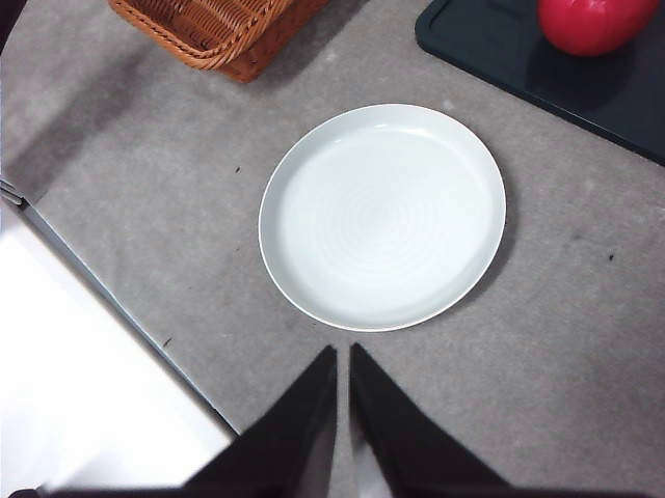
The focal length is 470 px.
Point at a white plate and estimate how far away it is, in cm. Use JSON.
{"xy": [381, 217], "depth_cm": 36.2}
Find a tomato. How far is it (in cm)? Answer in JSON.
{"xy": [587, 28], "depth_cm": 32.2}
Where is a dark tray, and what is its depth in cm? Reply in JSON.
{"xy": [610, 93], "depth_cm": 34.7}
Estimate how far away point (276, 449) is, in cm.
7.5
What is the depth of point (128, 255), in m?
0.416
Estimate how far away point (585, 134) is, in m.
0.346
